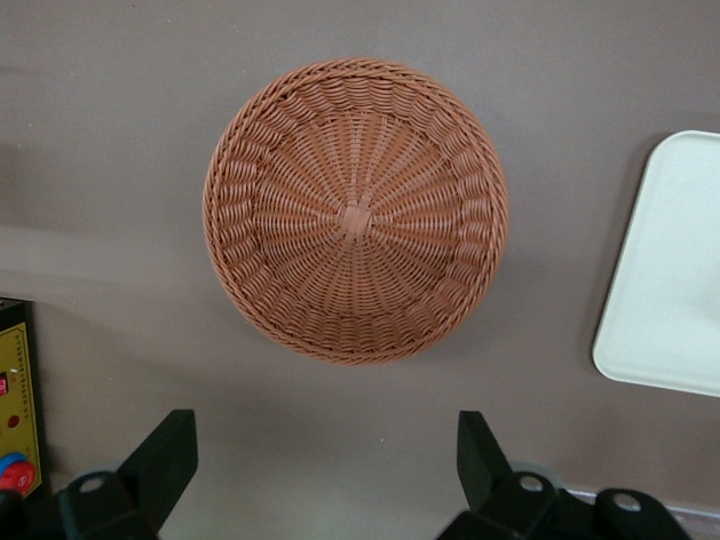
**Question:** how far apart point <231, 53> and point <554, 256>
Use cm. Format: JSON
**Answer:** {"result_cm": 39.7}

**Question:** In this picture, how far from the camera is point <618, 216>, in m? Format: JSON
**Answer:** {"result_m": 0.455}

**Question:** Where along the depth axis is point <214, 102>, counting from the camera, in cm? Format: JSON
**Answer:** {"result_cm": 46.7}

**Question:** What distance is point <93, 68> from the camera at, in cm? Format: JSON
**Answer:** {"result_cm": 47.1}

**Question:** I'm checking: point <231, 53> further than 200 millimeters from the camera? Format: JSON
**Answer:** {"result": true}

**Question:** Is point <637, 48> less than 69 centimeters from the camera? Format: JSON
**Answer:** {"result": true}

